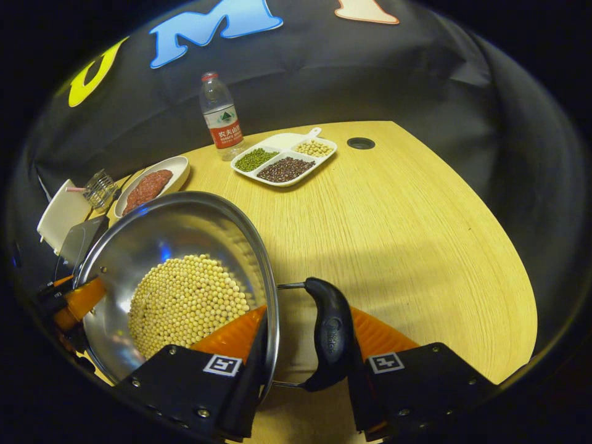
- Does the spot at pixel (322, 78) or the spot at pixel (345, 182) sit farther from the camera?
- The spot at pixel (322, 78)
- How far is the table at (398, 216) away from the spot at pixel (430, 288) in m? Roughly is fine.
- 0.10 meters
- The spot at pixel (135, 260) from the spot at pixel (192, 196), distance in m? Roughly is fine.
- 0.14 meters
